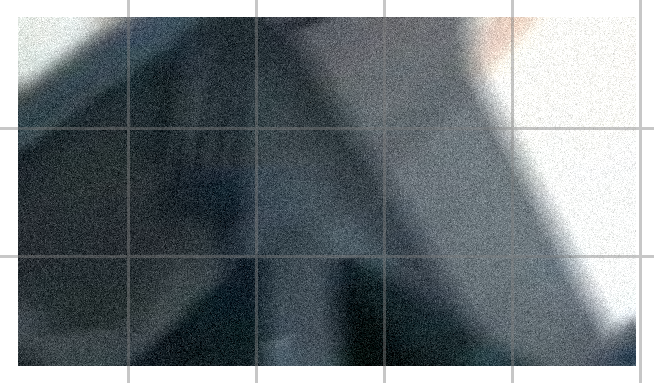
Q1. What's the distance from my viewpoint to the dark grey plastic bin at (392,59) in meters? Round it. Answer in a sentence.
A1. It's about 0.20 m away.

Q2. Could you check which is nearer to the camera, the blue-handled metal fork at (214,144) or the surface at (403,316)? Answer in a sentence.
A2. The surface at (403,316) is the nearer one.

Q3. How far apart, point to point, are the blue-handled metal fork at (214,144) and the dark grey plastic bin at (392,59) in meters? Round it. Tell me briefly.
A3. roughly 0.06 m

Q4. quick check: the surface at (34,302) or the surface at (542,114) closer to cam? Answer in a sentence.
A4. I'd say the surface at (34,302).

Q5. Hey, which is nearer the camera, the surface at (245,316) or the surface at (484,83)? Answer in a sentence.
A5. The surface at (245,316) is closer to the camera.

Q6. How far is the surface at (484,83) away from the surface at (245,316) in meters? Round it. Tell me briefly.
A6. Around 0.16 m.

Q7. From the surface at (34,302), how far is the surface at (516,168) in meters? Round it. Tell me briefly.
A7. Estimated: 0.17 m.

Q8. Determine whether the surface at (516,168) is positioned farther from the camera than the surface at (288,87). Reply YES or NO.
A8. YES.

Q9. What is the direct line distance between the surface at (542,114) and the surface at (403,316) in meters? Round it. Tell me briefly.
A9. Roughly 0.17 m.

